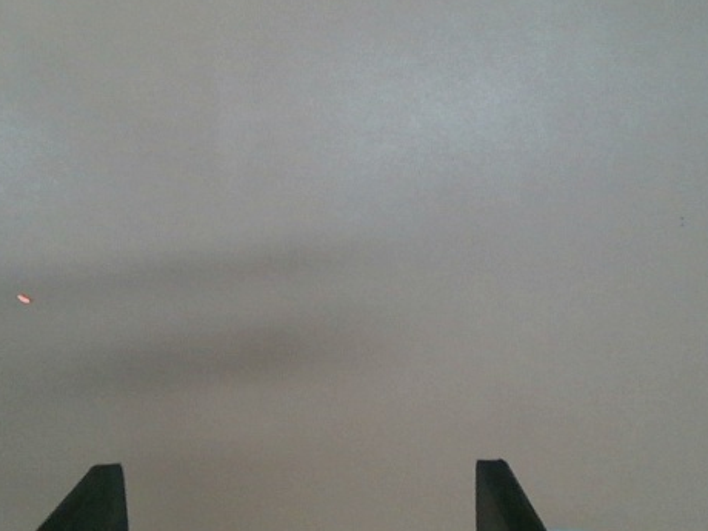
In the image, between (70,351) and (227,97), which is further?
(70,351)

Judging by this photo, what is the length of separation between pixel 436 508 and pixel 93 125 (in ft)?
1.82

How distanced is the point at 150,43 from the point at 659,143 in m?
0.52

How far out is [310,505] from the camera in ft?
2.19

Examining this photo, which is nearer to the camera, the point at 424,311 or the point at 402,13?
the point at 402,13

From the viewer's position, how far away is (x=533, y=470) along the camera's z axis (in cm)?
66.0

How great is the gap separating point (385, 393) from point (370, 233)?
17.5 cm

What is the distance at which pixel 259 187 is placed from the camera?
0.61 metres

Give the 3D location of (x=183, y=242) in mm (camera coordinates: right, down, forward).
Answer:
(-179, -24, 623)

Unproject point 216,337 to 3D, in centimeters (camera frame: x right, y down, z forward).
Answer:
(-14.9, 7.8, 64.0)

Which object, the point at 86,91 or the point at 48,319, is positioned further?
the point at 48,319

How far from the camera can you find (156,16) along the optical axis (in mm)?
585

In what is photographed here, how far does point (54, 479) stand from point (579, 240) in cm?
63.3

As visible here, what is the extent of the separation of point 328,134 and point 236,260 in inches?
6.42

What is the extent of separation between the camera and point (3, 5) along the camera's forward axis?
0.58m

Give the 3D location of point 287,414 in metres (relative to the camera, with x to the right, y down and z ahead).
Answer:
(-0.074, 0.163, 0.653)

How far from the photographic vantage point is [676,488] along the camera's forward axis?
0.66 meters

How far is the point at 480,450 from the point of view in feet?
2.15

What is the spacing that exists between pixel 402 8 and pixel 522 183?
0.21 metres

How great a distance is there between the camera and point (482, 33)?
58.6 cm

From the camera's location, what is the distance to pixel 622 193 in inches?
24.07
